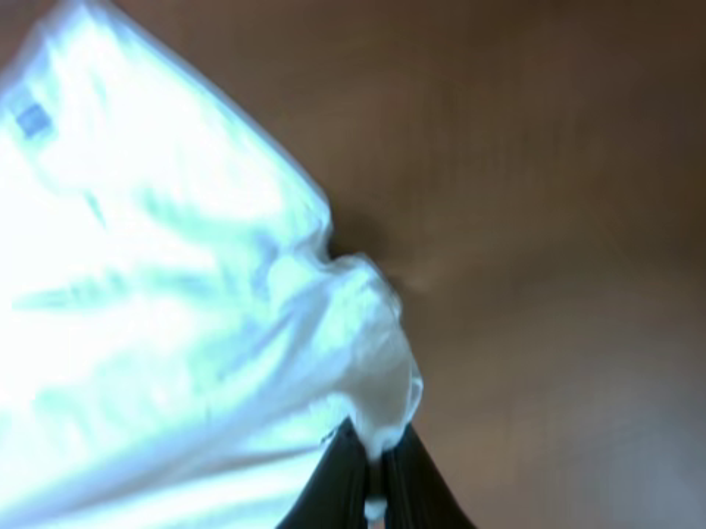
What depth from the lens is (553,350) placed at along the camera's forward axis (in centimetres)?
28.2

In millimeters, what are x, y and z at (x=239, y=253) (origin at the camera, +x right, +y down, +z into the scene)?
(-67, -7, 290)

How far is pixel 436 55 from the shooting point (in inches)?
11.62

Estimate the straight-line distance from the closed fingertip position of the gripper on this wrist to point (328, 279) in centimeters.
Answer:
19.0

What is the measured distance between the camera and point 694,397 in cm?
27.2

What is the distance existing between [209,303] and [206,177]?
0.076 meters

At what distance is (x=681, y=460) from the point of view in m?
0.272

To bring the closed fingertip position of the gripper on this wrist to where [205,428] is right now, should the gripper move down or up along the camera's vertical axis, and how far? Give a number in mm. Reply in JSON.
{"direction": "down", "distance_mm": 63}

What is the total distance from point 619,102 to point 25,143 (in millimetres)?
370

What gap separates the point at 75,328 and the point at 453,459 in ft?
0.804

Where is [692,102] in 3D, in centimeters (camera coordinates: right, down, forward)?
(20.9, -10.0, 27.8)

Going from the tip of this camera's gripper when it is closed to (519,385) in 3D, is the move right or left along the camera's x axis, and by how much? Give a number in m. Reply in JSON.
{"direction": "right", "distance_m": 0.095}

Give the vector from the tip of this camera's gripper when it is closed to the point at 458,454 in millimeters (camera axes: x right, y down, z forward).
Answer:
(58, 81, 191)

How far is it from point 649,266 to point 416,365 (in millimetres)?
154

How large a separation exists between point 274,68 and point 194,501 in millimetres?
272

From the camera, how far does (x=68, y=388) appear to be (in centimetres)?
30.4

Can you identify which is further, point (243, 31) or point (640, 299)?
point (243, 31)

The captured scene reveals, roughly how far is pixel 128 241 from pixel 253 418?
0.131 m

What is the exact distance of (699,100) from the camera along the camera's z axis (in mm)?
278

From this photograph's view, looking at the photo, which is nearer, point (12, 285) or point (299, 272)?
point (299, 272)

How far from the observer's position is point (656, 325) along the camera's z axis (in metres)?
0.276

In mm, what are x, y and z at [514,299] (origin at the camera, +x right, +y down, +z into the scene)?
(99, 21, 285)

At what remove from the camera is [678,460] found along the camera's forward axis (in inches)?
10.72

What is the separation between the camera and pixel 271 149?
0.296m
